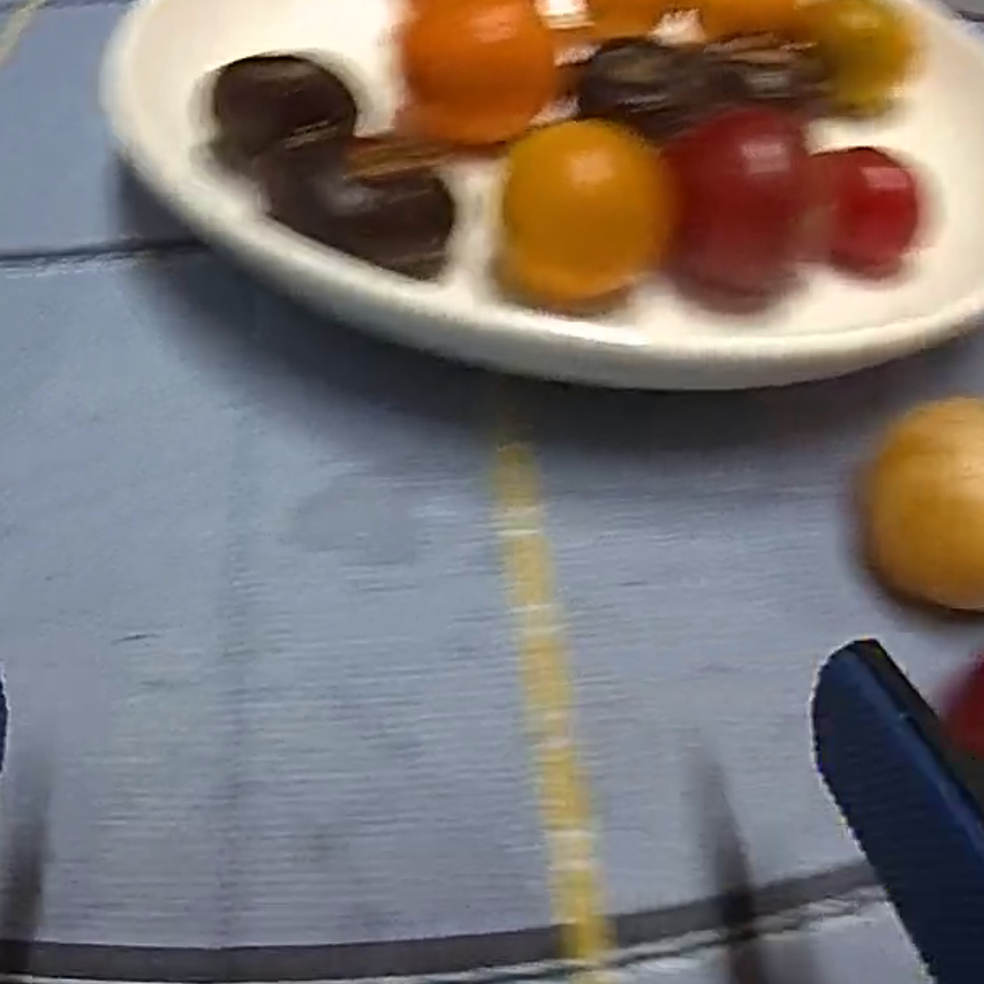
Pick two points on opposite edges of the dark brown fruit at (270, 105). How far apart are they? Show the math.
Physical span ≈ 3.2 cm
Edges: (213, 121), (347, 84)
Span in pixels = √((347 - 213)² + (121 - 84)²) = 139 px
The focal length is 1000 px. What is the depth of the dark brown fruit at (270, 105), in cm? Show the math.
Distance from the camera = focal length · physical span / span in pixels = 1000 · 3.2 / 139 = 23.0 cm
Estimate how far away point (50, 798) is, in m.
0.141
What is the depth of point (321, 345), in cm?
21.4
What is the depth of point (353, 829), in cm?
14.0
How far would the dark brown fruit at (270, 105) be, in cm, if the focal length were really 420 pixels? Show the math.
Distance from the camera = focal length · physical span / span in pixels = 420 · 3.2 / 139 = 9.7 cm
